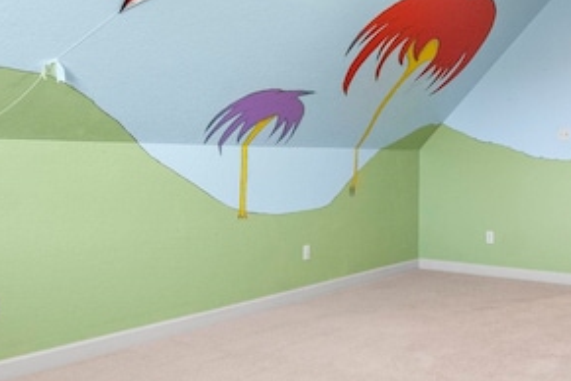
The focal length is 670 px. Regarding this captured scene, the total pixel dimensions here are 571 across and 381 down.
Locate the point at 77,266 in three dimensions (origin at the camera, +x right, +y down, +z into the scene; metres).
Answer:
(-1.07, 0.39, 3.62)

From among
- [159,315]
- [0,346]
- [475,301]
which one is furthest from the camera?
[475,301]

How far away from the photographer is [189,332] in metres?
4.13

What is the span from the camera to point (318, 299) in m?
5.03

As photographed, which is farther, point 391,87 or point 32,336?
point 391,87

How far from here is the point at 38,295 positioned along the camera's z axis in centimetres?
347

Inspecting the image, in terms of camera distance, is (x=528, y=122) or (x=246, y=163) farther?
(x=528, y=122)

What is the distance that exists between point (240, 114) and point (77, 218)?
1.18 m

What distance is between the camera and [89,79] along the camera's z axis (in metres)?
3.27

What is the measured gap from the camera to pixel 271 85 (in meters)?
4.16

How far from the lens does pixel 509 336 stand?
12.7 ft

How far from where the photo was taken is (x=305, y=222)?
16.6 ft

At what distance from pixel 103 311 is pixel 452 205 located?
11.3 ft

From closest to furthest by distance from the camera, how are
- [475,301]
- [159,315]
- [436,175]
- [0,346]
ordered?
[0,346] → [159,315] → [475,301] → [436,175]

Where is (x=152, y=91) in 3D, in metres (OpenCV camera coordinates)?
(-0.69, -0.52, 3.57)

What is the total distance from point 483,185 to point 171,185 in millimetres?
3040

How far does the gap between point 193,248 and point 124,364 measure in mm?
889

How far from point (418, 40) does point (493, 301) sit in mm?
1978

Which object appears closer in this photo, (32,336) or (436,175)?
(32,336)

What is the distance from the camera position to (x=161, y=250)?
4.03 metres

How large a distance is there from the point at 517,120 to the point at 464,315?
82.0 inches

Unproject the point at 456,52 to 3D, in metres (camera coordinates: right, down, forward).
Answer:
(1.35, -1.09, 5.12)

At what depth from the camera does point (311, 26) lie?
3.88 metres
